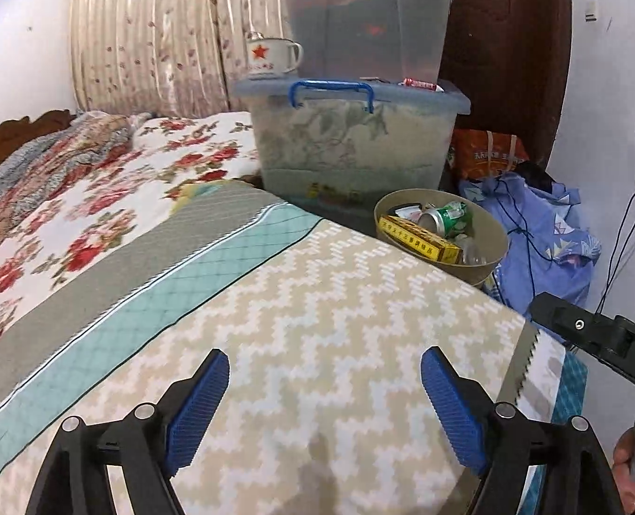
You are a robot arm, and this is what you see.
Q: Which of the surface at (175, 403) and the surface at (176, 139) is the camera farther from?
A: the surface at (176, 139)
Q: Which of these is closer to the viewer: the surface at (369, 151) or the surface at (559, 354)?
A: the surface at (559, 354)
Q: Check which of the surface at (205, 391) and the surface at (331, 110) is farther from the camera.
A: the surface at (331, 110)
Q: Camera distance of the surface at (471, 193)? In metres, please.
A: approx. 0.801 m
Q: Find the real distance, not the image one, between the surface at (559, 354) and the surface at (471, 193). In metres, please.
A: approx. 0.708 m
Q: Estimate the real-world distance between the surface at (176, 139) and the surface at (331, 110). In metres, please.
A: approx. 0.949 m
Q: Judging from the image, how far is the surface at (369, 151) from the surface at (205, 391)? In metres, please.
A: approx. 0.517 m
